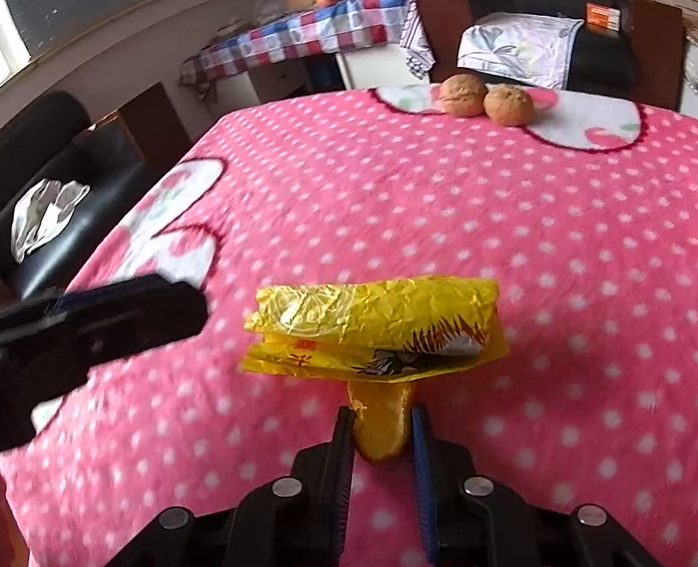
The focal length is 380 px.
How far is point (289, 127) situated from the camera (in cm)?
34.2

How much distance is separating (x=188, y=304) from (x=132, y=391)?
0.359 ft

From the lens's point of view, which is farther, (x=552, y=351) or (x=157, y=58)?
(x=157, y=58)

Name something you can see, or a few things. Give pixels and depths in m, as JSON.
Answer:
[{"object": "pink polka-dot blanket", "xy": [501, 210], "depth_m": 0.188}, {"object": "crumpled yellow wrapper", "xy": [376, 329], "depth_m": 0.119}, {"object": "checkered table", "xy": [306, 37], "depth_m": 1.333}]

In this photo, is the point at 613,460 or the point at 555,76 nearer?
the point at 613,460

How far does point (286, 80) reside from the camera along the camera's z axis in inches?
73.54

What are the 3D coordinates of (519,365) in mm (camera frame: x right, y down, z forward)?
(64, 30, 129)

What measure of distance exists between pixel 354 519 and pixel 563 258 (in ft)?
0.473

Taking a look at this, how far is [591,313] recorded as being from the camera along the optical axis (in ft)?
0.436

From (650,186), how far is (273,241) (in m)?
0.237

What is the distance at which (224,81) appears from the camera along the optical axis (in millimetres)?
1710

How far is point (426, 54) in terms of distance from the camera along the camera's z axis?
3.827 ft

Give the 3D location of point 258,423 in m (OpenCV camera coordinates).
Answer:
(-0.038, 0.056, 0.143)

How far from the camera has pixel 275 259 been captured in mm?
212

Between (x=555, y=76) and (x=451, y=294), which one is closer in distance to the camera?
(x=451, y=294)

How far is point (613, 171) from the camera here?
0.612 feet

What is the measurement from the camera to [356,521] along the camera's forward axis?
0.350 ft

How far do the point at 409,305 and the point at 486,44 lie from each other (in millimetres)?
1288
